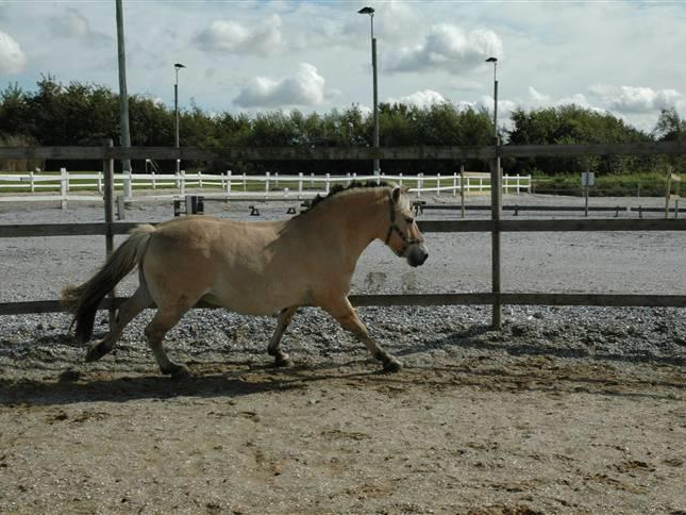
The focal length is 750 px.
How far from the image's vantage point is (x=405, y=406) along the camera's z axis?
5.28m

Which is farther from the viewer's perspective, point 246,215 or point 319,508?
point 246,215

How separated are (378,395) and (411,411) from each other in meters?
0.49

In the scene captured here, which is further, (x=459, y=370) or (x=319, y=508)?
(x=459, y=370)

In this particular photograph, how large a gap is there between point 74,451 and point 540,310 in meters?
5.38

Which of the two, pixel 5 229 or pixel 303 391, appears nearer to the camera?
pixel 303 391

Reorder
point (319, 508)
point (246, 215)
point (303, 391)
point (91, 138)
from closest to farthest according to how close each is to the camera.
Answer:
point (319, 508) < point (303, 391) < point (246, 215) < point (91, 138)

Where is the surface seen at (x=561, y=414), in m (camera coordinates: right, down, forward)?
(1.47, 1.06, 5.07)

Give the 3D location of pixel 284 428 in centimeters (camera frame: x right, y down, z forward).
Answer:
(-37, 109, 477)

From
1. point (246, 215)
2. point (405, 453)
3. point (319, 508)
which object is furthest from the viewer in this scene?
point (246, 215)

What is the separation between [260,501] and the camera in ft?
11.7

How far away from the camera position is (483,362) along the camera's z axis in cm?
666

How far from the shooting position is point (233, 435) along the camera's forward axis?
4.60 metres

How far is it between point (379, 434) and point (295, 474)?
0.83 meters

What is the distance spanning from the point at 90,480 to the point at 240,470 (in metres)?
0.76

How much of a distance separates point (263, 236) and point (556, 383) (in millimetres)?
2661

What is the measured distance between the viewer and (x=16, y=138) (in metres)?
52.5

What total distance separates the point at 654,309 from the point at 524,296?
174 cm

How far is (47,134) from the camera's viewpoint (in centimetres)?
5990

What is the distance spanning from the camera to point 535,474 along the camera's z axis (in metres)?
3.96

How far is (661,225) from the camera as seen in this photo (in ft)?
23.0

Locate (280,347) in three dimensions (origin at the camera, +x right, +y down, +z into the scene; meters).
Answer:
(-0.57, 0.82, 6.81)

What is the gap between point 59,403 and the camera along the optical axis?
541 centimetres
